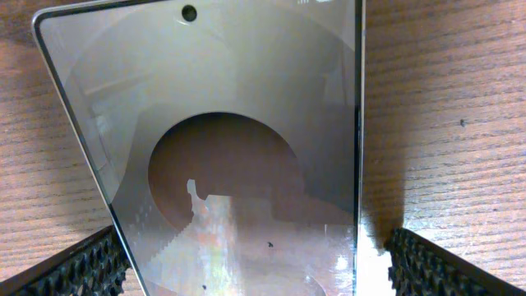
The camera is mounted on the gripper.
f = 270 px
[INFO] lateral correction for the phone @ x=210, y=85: left
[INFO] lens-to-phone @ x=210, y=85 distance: 6.7 centimeters
